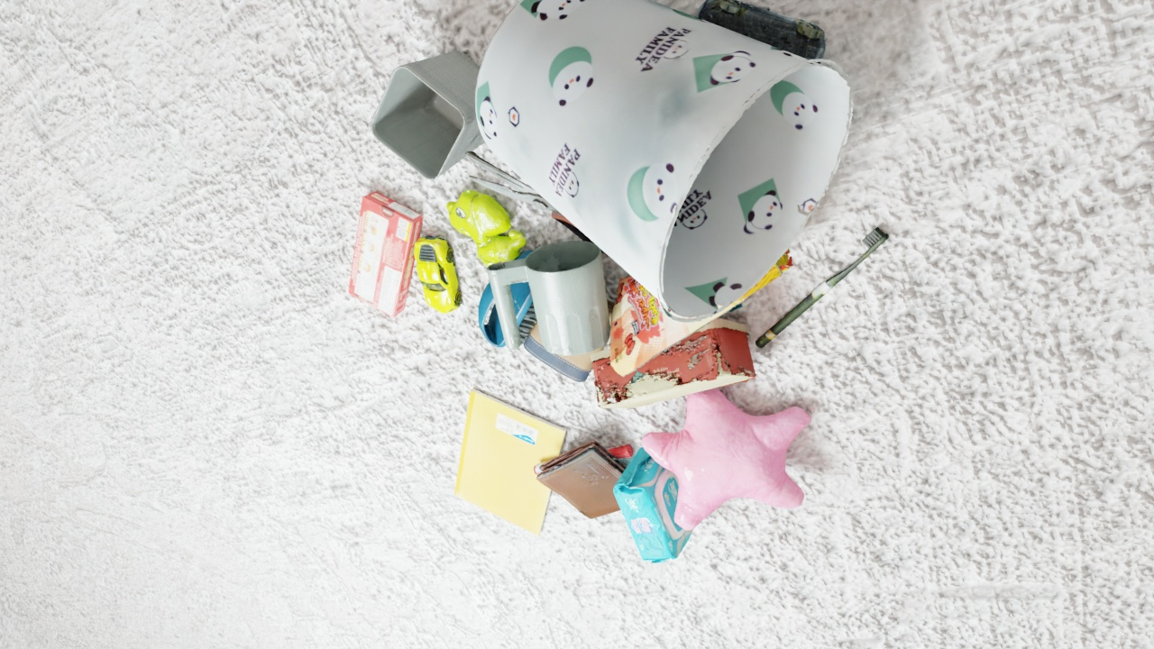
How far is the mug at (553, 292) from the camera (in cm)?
90.3
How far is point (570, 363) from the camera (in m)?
0.972
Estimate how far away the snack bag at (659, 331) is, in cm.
85.2
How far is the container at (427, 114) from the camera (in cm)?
86.6
